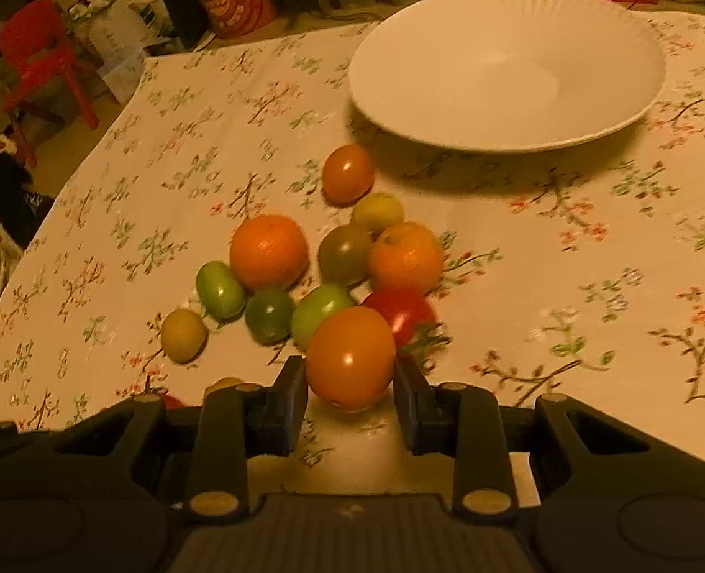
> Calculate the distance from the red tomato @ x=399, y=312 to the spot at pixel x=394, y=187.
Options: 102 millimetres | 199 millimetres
102 millimetres
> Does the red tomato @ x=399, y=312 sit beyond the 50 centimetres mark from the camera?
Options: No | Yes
No
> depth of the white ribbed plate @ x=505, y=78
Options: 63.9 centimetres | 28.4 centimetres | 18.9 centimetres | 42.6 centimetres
28.4 centimetres
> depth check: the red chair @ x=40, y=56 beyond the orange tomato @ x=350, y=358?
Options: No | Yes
Yes
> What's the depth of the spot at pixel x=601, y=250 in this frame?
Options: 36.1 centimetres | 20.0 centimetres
20.0 centimetres
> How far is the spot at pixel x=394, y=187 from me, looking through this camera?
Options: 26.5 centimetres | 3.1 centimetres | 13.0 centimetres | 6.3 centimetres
26.5 centimetres
